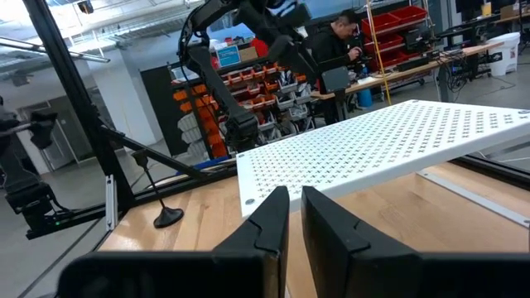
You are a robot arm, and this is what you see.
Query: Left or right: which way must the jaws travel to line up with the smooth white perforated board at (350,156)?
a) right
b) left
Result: a
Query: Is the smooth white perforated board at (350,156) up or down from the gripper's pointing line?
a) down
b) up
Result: a
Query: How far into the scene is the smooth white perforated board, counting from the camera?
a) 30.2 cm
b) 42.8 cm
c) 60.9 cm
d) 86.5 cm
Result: a
